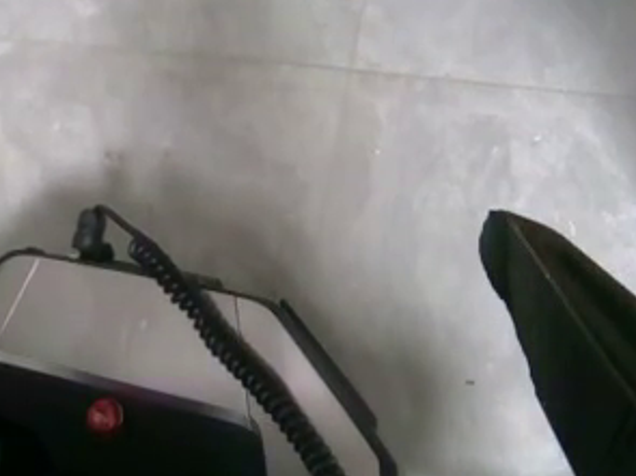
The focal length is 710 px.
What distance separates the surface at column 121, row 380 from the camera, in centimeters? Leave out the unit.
53.8

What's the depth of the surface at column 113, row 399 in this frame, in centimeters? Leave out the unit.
53.7

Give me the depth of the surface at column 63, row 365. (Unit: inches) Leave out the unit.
21.3

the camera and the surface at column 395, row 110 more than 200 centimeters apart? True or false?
false

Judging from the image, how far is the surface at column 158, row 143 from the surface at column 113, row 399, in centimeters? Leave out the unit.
37.7

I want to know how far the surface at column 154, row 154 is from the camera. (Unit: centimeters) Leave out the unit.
82.4

